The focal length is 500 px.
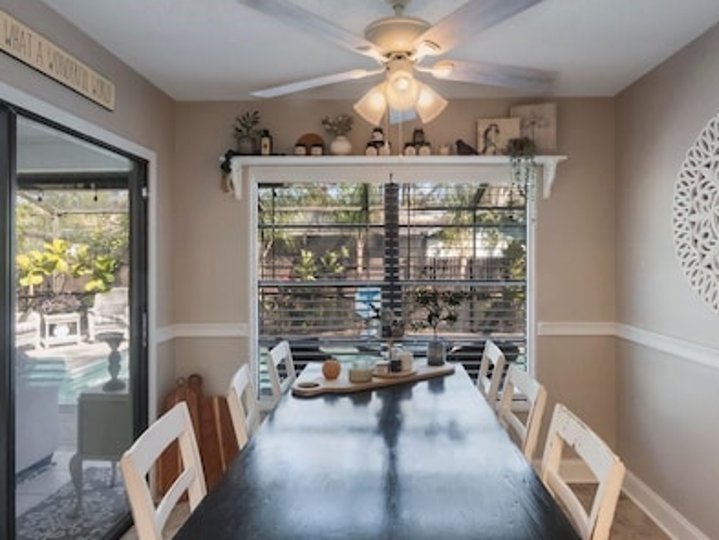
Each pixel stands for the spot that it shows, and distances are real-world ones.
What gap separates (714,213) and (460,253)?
5.24 ft

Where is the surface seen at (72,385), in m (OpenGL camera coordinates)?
(-1.42, -0.57, -2.59)

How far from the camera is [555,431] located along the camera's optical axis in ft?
5.26

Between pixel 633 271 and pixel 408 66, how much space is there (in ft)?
6.84

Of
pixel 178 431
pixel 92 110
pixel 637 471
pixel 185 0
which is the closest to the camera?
pixel 178 431

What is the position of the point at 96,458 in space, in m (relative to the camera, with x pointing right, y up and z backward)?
(-1.40, -1.00, -2.78)

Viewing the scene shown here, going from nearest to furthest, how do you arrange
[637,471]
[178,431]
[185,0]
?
1. [178,431]
2. [185,0]
3. [637,471]

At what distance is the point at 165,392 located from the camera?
3.27 m

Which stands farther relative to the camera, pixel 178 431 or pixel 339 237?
pixel 339 237

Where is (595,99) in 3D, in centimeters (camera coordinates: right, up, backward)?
(159, 114, -328)

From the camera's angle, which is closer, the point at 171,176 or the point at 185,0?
the point at 185,0

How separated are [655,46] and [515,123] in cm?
92

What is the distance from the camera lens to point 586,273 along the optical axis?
10.9ft

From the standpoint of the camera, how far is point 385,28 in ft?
5.76

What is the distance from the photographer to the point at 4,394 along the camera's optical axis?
202 centimetres

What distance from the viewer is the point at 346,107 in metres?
3.37

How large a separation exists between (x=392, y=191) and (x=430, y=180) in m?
0.31

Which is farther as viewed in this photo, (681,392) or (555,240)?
(555,240)

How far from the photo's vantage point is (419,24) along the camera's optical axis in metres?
1.73

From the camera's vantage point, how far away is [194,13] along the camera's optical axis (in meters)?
2.21

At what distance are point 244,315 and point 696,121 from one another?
9.36 feet

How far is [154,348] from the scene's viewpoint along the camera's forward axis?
311 cm

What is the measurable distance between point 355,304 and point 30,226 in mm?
2001
